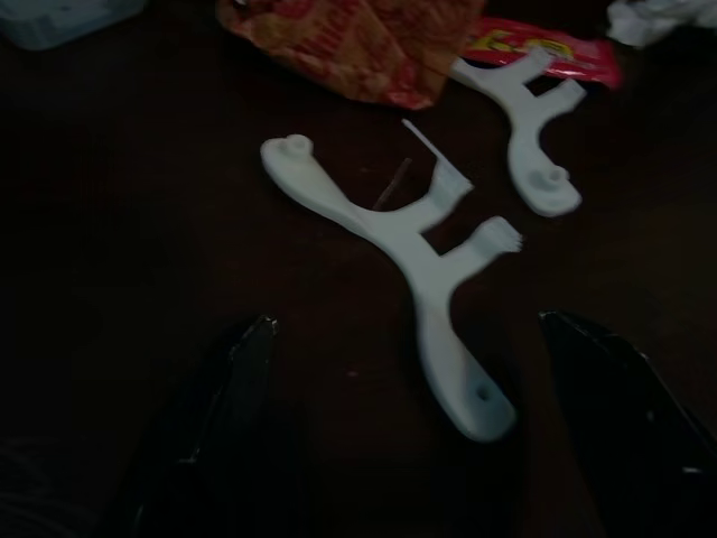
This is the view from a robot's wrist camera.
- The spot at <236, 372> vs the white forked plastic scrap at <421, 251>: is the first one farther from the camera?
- no
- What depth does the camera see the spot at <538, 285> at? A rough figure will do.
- roughly 0.15 m
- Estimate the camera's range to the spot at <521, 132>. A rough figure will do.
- roughly 0.17 m
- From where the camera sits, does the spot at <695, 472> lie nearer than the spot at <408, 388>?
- yes
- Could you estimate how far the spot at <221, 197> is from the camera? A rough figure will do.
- roughly 0.14 m
